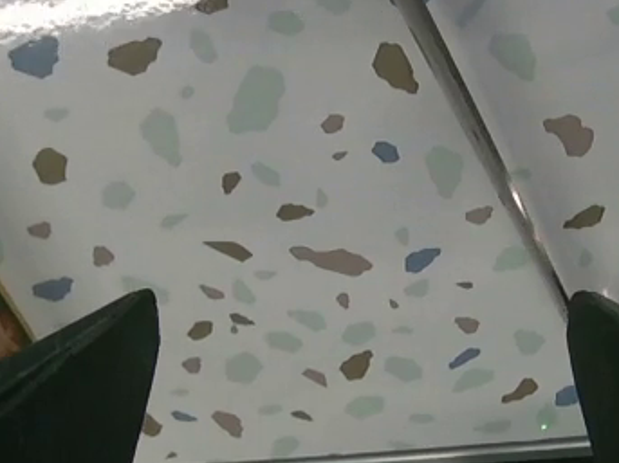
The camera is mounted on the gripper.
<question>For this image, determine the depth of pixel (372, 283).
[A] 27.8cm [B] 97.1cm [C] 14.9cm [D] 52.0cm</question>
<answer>[A]</answer>
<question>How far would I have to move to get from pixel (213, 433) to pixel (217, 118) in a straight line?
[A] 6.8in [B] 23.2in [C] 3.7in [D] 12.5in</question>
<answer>[A]</answer>
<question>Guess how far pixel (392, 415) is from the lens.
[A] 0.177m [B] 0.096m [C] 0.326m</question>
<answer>[C]</answer>
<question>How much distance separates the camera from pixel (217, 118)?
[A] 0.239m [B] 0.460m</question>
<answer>[A]</answer>
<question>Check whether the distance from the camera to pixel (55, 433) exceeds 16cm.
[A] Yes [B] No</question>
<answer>[B]</answer>
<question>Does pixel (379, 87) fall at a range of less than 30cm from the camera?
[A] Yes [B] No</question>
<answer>[A]</answer>
